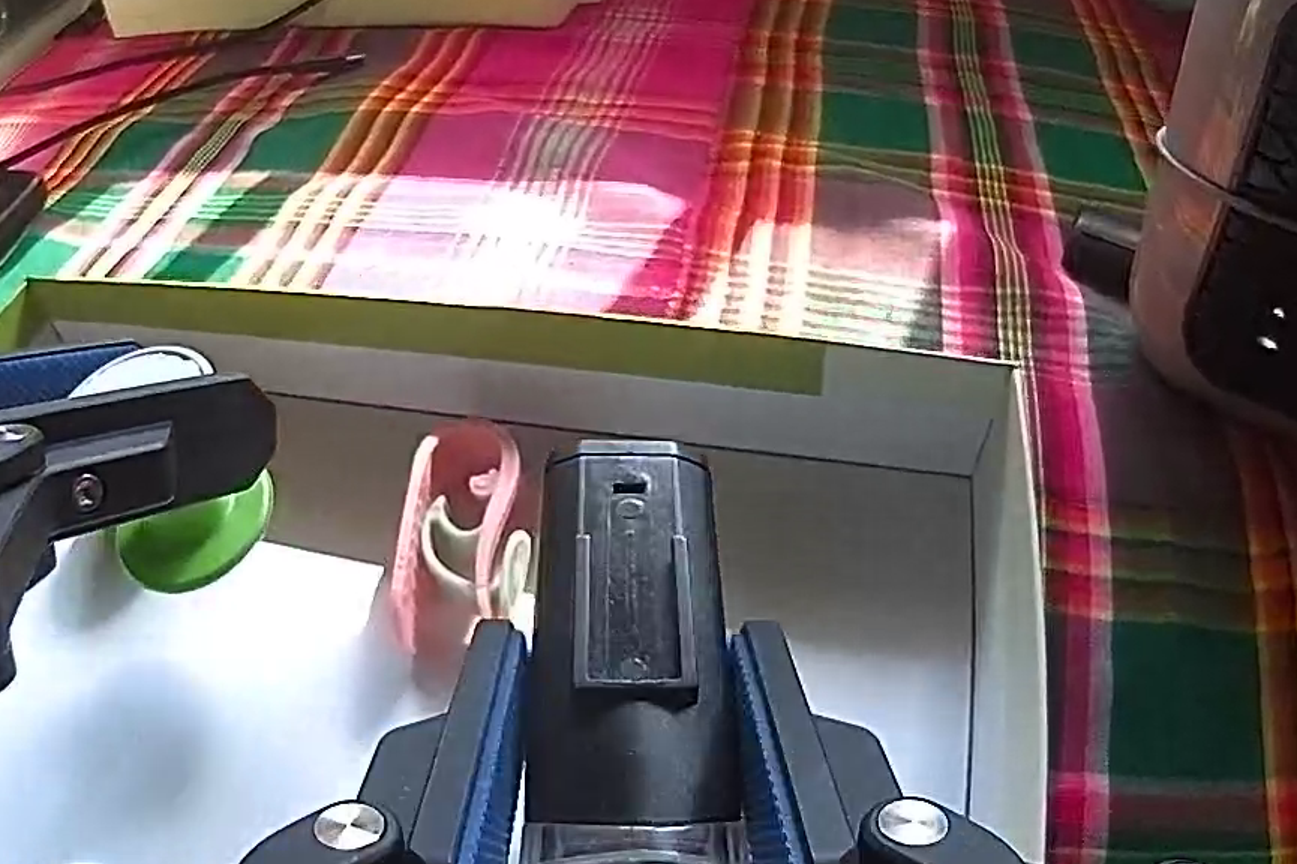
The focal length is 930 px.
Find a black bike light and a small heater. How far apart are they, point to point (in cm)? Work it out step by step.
Black bike light: at (627, 693), depth ≈ 10.4 cm
Small heater: at (1285, 273), depth ≈ 15.5 cm
Difference in the image plane ≈ 15.2 cm
Depth difference = 15.5 - 10.4 = 5.1 cm
Total distance = √(difference in the image plane² + depth difference²) = √(15.2² + 5.1²) = 16.0 cm
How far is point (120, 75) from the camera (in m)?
0.369
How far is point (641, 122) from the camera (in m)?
0.290
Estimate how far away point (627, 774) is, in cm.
9.8
